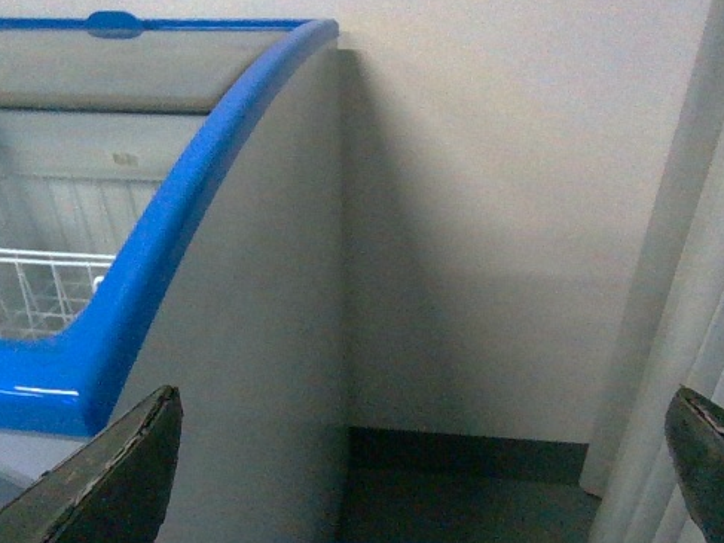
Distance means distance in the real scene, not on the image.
The distance separating pixel (191,192) and pixel (680,128) is roughly 55.8 cm.
The distance separating pixel (650,533) and pixel (262,122) is roughly 62.3 cm.
The distance separating pixel (714,173) and pixel (23,442) is roughly 59.6 cm.
In this photo, of pixel (23,442) and pixel (262,122), the more distant one is pixel (262,122).
The distance between the camera and pixel (714,173) comes out to 55.9 cm.
From the lens, pixel (113,505) is about 7.8 cm away.
